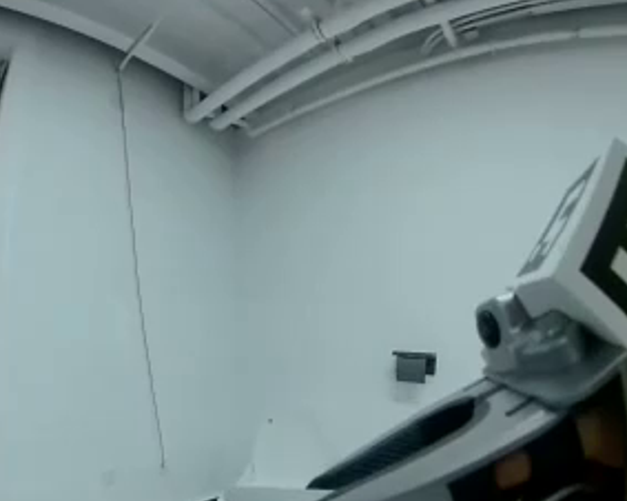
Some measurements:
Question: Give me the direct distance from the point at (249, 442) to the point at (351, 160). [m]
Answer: 1.71

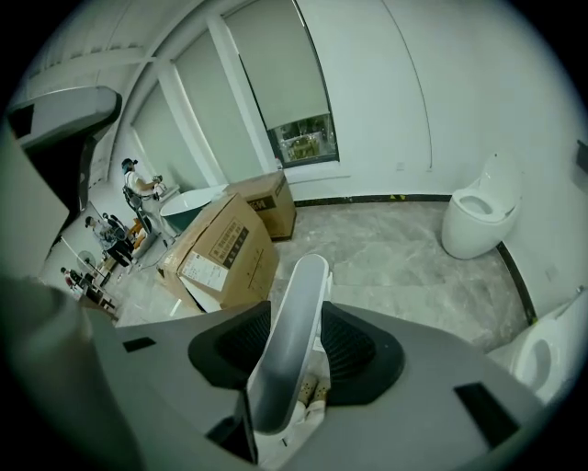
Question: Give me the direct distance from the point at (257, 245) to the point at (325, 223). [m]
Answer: 0.78

